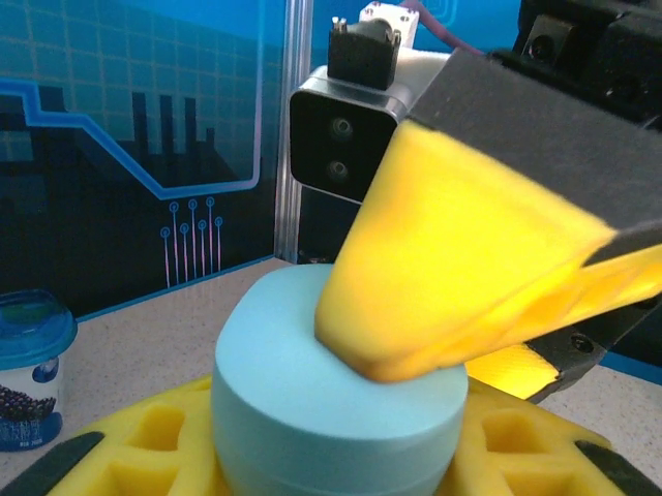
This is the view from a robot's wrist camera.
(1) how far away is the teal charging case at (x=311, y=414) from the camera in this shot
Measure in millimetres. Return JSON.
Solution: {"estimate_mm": 49}
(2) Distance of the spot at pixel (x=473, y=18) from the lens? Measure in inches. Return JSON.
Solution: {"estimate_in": 23.7}
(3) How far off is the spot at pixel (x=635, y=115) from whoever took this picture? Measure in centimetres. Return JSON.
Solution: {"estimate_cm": 8.2}
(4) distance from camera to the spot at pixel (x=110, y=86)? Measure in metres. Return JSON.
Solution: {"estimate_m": 0.527}
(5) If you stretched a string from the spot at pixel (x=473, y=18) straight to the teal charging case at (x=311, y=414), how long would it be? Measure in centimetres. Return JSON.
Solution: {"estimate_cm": 69.7}
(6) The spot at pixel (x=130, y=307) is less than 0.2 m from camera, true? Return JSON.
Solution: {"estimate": false}
